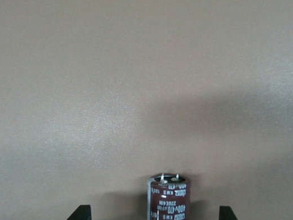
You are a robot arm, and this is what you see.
Aligning the TCP with the dark brown electrolytic capacitor at (168, 215) requires a shift to the right.
